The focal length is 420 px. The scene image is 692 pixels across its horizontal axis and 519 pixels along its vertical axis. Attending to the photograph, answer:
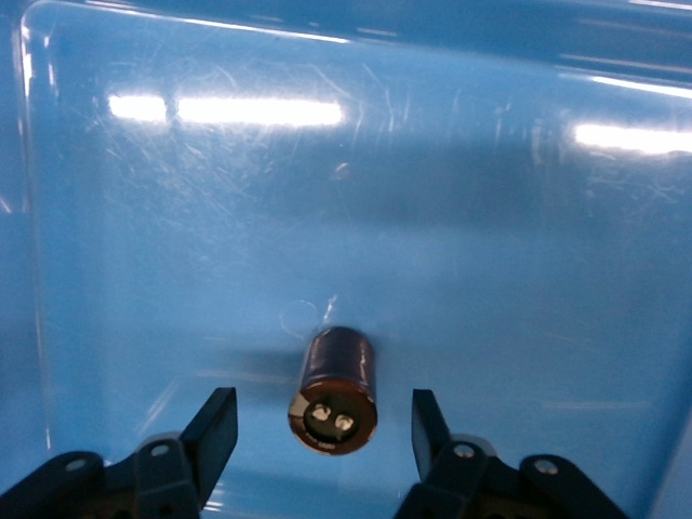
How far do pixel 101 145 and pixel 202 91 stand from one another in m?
0.045

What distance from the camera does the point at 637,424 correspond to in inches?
7.13

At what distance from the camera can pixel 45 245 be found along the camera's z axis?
0.170 metres

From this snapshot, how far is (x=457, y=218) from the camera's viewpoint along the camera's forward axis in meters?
0.161

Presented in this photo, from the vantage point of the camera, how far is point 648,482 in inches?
7.42

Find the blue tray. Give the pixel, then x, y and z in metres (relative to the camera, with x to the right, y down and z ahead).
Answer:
(486,269), at (0.054, 0.002, 0.166)

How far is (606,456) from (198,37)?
0.788 ft

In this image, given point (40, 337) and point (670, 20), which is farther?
point (40, 337)

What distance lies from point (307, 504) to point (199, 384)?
0.258ft

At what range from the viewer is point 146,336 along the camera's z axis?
0.588ft

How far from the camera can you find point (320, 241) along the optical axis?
0.543 ft

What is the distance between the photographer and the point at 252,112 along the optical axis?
0.504 ft

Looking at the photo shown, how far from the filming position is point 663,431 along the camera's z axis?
18.2 centimetres

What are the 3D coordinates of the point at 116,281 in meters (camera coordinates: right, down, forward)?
(-0.097, 0.007, 0.173)

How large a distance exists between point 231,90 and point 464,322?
127 mm

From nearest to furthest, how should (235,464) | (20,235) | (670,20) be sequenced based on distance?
(670,20), (20,235), (235,464)

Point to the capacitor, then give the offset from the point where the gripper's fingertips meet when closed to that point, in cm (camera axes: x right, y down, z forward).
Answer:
[336,386], offset (0.6, -2.3, -2.9)

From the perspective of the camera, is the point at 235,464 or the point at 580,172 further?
the point at 235,464

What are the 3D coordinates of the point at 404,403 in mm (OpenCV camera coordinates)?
(24, 61, 183)
